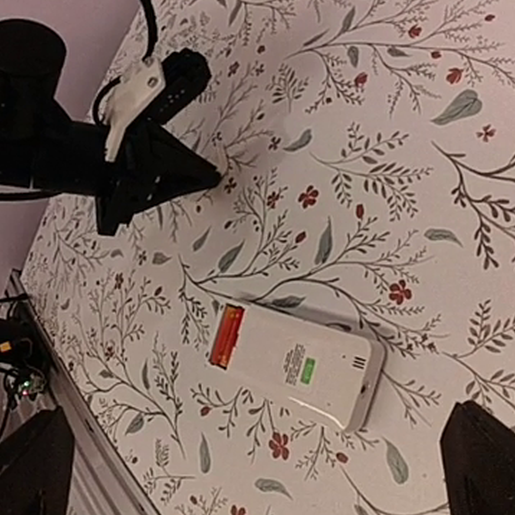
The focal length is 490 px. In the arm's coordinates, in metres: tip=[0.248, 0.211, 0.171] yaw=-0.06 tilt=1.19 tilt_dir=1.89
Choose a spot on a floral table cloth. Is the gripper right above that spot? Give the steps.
Floral table cloth: pixel (450, 117)
Spot straight below the gripper: (488, 439)
Error right in the picture: about 0.022 m (measured parallel to the ground, though from here the point appears left of the landing spot)
Error up in the picture: about 0.181 m
Picture right, in the arm's axes = (cos(yaw), sin(yaw)) = (cos(-0.06), sin(-0.06)) = (0.998, -0.060)
Picture up, in the arm's axes = (-sin(yaw), cos(yaw)) = (0.060, 0.998)
Move = error right * picture right + error up * picture up = 0.022 * (0.998, -0.060) + 0.181 * (0.060, 0.998) = (0.033, 0.179) m
New position = tip + move = (0.248, 0.211) + (0.033, 0.179) = (0.281, 0.390) m
Distance to move = sqrt(0.033^2 + 0.179^2) = 0.182 m
Lined up (within 0.02 m)? 0.182 >= 0.02, so no
